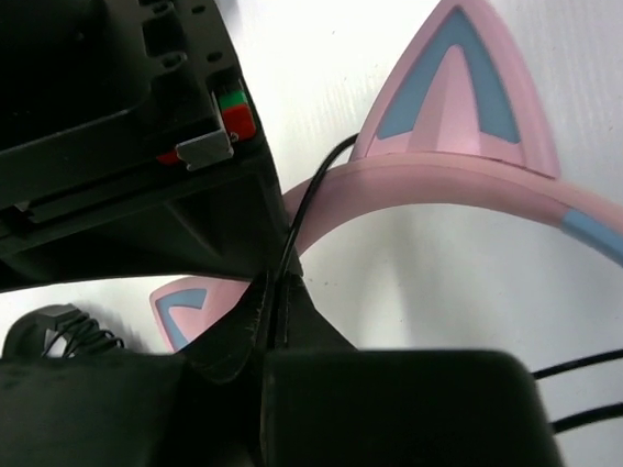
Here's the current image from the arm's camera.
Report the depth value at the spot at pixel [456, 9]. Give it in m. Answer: Roughly 0.110 metres.
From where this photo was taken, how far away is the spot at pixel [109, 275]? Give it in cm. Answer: Depth: 11.5 centimetres.
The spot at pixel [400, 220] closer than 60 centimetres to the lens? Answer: Yes
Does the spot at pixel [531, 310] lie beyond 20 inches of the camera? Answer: No
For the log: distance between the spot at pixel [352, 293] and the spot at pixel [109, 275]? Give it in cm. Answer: ~19.3 centimetres
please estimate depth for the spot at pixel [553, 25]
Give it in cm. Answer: 22.1 centimetres.
